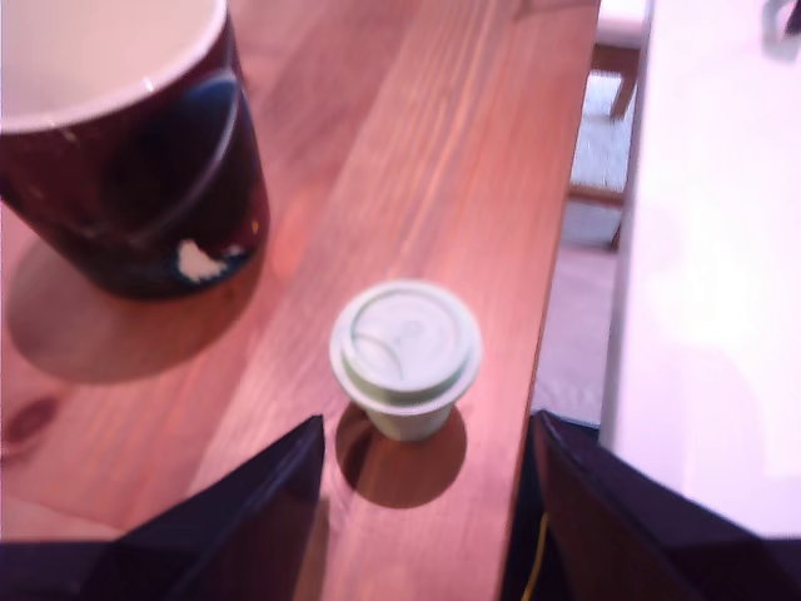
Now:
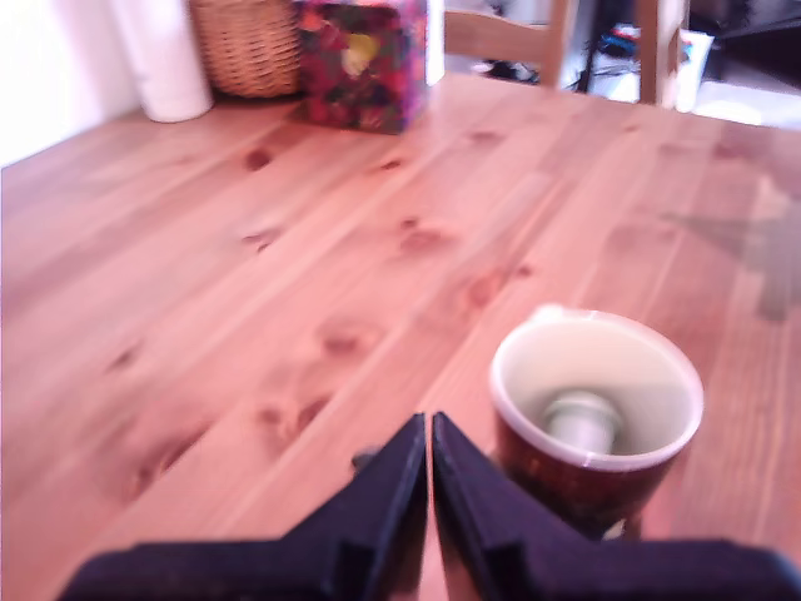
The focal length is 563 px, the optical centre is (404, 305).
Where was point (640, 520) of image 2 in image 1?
[264, 251]
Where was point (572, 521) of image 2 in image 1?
[111, 263]
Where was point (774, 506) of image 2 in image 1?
[439, 202]
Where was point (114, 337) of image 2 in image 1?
out of view
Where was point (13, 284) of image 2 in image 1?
out of view
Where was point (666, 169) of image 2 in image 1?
out of view
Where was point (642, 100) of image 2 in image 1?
out of view
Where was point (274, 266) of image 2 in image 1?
out of view
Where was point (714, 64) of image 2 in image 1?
out of view
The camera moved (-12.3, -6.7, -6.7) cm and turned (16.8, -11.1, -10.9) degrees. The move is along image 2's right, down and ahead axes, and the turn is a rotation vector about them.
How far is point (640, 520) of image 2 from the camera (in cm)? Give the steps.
In image 1: (264, 251)
Lens distortion: small
With the camera's turn undone = (264, 251) rotated by (-16.8, 11.1, 10.9) degrees = (372, 401)
Shift in x = 372 - 640 = -268 px
Pixels from centre = 372 - 404 = -32 px
Depth = (focal length * move right - pixels from centre * move ahead) / shift = (563 * (-12.3) - (-32) * (-6.7)) / (-268) = (-6924.9 - 214.4) / (-268) = -7139.3 / (-268) = 26.6 cm
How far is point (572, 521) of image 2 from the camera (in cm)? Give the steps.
In image 1: (111, 263)
Lens distortion: small
With the camera's turn undone = (111, 263) rotated by (-16.8, 11.1, 10.9) degrees = (233, 385)
Shift in x = 233 - 572 = -339 px
Pixels from centre = 233 - 404 = -171 px
Depth = (focal length * move right - pixels from centre * move ahead) / shift = (563 * (-12.3) - (-171) * (-6.7)) / (-339) = (-6924.9 - 1145.7) / (-339) = -8070.6 / (-339) = 23.8 cm
